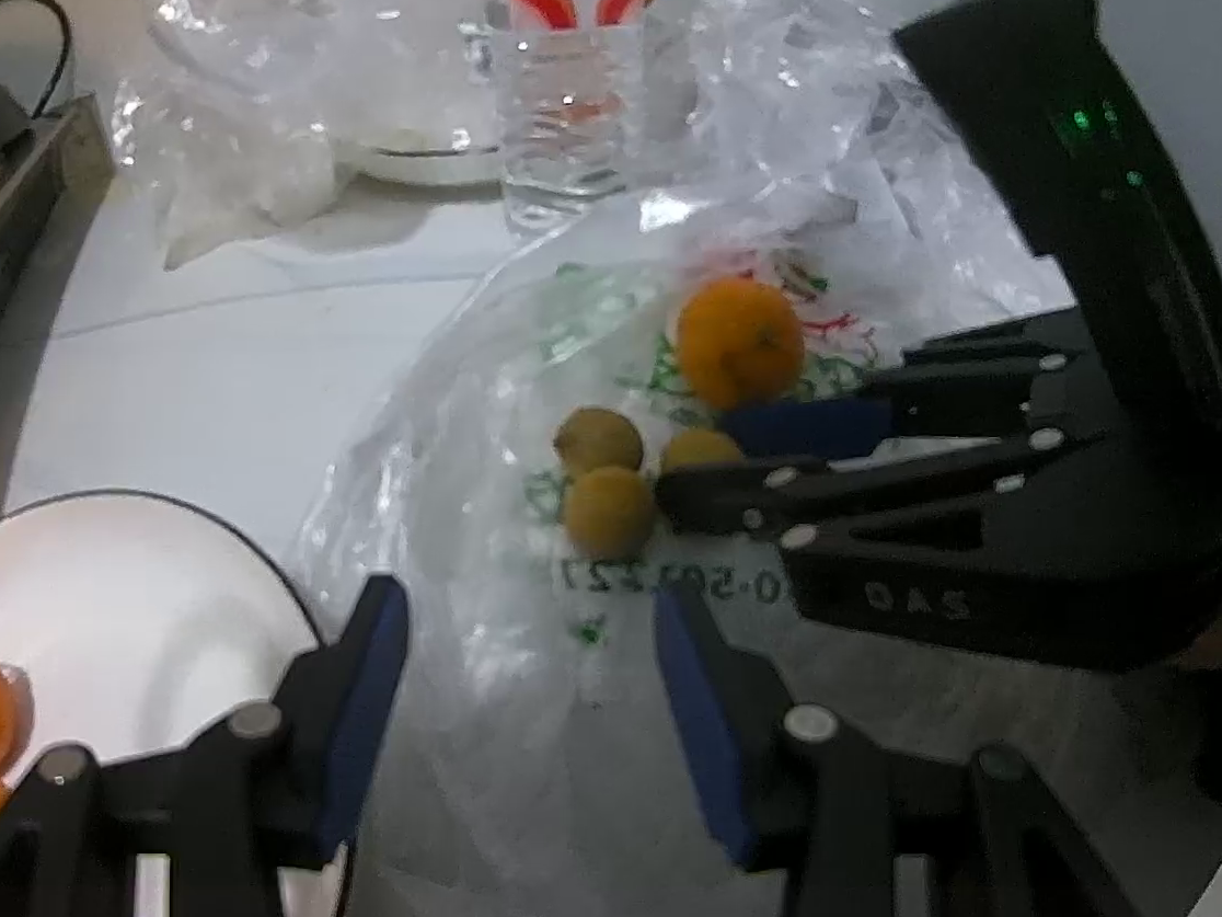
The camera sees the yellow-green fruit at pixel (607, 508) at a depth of 0.17 m.
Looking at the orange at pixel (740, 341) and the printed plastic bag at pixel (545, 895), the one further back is the orange.
